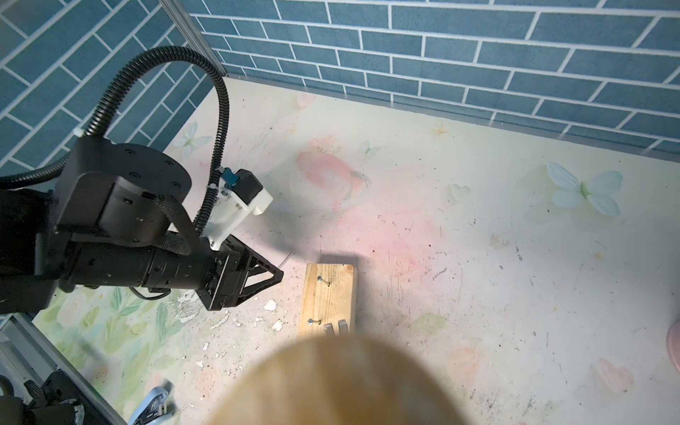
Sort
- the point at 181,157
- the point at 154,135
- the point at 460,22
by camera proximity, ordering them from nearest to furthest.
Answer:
the point at 460,22 → the point at 181,157 → the point at 154,135

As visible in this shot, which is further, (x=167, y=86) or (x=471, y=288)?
(x=167, y=86)

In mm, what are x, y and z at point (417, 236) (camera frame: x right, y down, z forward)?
(128, 25, 416)

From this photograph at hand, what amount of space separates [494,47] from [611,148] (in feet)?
0.855

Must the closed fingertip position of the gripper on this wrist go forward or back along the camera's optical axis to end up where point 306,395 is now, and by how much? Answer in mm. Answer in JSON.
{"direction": "back", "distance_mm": 26}

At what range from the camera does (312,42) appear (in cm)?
53.3

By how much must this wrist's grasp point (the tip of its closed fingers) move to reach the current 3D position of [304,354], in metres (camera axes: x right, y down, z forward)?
(-0.040, 0.076, 0.147)

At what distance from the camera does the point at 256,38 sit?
0.590 m

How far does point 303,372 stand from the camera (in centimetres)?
23.2

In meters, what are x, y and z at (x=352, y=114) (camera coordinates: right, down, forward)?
(0.022, -0.229, 0.555)

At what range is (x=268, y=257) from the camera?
45.6 centimetres

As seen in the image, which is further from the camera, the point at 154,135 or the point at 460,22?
the point at 154,135

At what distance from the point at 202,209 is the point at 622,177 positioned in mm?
609

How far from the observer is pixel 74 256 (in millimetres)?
170

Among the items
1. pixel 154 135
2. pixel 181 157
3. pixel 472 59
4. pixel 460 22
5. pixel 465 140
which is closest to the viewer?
pixel 460 22

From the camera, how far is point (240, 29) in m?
0.590

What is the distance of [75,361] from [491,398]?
71.5 centimetres

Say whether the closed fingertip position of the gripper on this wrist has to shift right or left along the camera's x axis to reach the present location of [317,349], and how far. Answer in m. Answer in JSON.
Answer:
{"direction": "left", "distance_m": 0.027}

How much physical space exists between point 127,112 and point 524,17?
2.742ft

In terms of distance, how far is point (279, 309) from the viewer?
1.351ft

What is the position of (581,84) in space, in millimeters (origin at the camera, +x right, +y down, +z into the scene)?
(384, -207, 385)

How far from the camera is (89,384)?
0.425 m

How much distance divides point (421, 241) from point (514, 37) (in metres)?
0.329

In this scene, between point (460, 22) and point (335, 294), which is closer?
point (335, 294)

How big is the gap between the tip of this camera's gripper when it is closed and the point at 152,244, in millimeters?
190

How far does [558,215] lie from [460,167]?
166mm

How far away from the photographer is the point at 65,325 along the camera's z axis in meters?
0.487
